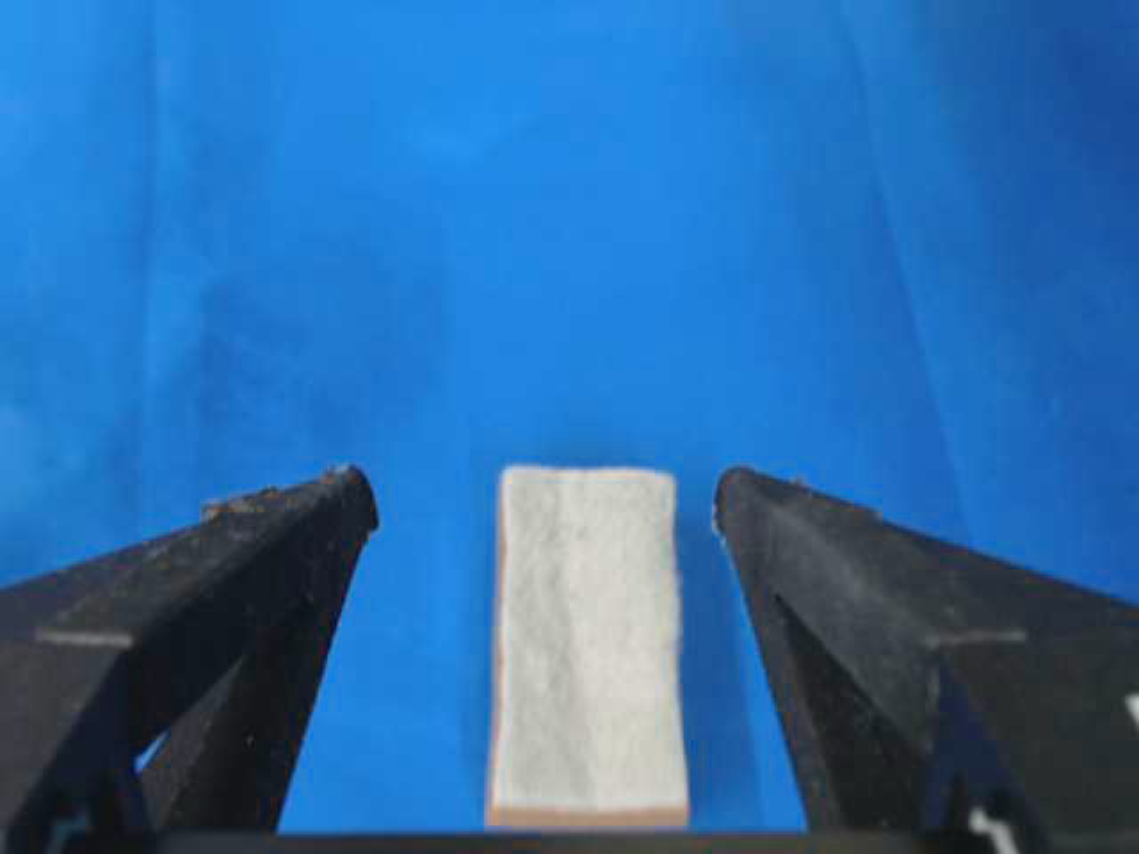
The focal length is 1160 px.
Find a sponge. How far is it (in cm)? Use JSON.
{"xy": [586, 643], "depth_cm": 33.9}
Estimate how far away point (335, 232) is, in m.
0.43
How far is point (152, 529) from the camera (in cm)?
37.9
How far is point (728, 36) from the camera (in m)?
0.49
